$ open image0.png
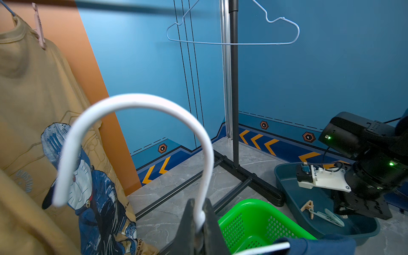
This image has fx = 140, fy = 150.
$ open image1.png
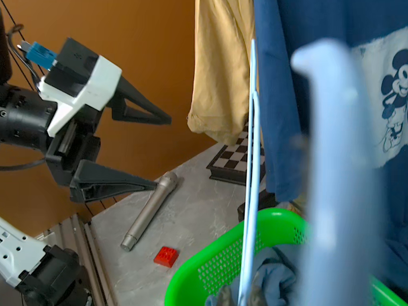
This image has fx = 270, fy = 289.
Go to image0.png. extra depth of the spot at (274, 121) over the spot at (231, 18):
0.30 m.
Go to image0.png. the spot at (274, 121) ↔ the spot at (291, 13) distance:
0.41 m.
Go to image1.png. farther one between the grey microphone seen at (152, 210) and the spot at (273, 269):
The grey microphone seen at (152, 210).
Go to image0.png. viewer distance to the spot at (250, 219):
0.40 m.
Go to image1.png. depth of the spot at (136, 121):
0.36 m.
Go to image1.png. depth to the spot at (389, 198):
0.42 m.
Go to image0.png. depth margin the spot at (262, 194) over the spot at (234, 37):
0.09 m.
